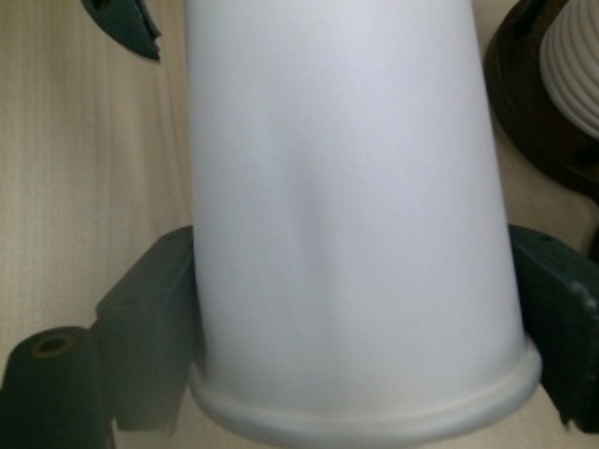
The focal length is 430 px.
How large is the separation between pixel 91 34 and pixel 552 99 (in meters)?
0.195

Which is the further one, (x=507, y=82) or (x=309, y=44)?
(x=507, y=82)

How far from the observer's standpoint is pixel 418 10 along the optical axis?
6.7 centimetres

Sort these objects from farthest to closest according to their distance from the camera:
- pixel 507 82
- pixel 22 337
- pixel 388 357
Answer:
pixel 507 82 > pixel 22 337 > pixel 388 357

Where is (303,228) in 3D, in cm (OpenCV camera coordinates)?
(0.1, 0.1, 6.6)

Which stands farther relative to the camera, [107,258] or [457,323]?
[107,258]

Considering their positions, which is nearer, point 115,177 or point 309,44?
point 309,44

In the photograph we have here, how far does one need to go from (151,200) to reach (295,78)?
0.373ft

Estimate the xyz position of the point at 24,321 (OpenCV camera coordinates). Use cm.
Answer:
(-9.4, 3.3, 14.8)

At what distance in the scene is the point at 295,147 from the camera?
2.59 inches

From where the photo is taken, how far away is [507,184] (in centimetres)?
17.3

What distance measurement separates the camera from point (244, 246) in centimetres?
6.9

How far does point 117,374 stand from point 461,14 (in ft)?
0.270

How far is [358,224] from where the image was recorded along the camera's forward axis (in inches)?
2.54

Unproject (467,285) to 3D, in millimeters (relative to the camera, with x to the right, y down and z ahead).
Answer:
(27, 10, 68)

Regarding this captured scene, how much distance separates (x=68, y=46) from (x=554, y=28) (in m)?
0.202

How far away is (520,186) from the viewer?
0.566 ft

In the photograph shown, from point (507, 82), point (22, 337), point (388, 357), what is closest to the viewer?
point (388, 357)

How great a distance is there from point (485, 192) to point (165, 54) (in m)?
0.159

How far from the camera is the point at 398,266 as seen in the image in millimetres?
65

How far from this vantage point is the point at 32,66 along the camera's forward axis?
0.180 m

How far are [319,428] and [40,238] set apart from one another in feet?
0.451

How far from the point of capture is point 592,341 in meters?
0.066
